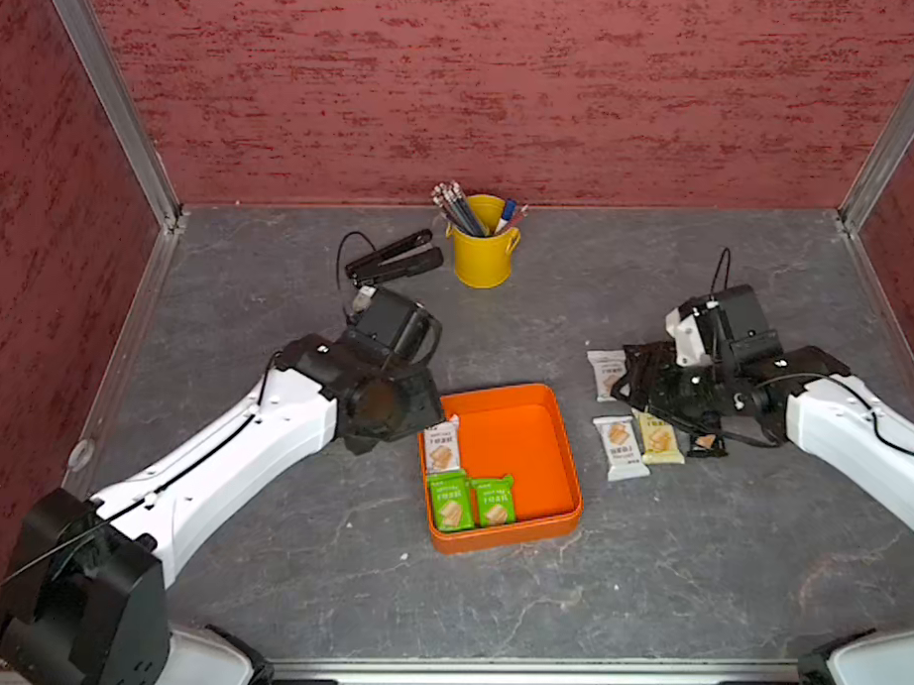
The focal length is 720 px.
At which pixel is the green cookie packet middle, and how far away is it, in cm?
(496, 495), 89.8 cm
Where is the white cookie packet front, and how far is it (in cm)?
(619, 442), 94.6 cm
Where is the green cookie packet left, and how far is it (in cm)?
(451, 490), 88.3 cm
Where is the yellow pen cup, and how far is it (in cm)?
(481, 261), 109.3 cm
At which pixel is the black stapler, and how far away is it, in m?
(416, 252), 1.149 m
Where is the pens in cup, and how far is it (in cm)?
(448, 195), 101.6 cm
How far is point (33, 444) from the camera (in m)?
0.904
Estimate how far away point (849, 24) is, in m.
1.002
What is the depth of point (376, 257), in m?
1.137
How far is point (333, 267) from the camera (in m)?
1.154
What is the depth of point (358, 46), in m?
1.025
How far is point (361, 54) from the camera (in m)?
1.034
